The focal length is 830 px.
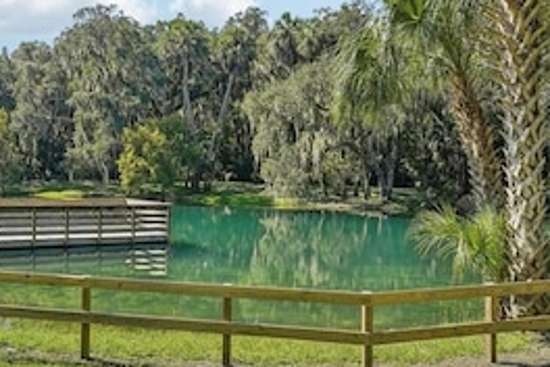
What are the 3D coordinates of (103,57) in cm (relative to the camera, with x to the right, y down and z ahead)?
(-1170, -856, 5535)

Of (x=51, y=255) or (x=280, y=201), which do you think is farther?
(x=280, y=201)

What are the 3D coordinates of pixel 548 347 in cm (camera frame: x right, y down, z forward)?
(300, 181, 972)

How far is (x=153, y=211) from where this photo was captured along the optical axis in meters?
30.4

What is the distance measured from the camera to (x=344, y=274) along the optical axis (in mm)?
22988

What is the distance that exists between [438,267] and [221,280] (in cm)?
625

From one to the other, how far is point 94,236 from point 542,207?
1999 cm

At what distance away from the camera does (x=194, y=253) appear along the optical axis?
27.6 m

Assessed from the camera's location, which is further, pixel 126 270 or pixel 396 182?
pixel 396 182

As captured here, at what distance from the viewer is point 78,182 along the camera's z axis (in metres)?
59.8

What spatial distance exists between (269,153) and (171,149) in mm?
6218

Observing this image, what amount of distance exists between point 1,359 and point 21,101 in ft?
183

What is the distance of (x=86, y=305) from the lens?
26.3 ft

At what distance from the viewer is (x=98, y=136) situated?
2042 inches

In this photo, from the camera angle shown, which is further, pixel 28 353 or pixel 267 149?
pixel 267 149

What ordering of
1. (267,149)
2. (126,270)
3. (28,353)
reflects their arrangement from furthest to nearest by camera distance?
(267,149), (126,270), (28,353)

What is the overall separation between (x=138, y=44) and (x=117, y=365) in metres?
48.8

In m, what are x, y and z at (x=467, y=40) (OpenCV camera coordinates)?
(2.81, -2.12, 12.72)

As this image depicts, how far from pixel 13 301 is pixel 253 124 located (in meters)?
32.8

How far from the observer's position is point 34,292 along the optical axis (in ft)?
50.9

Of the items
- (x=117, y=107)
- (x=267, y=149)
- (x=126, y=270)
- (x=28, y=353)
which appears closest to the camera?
(x=28, y=353)

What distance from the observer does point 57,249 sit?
87.2 ft

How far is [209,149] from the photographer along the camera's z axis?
55558 mm
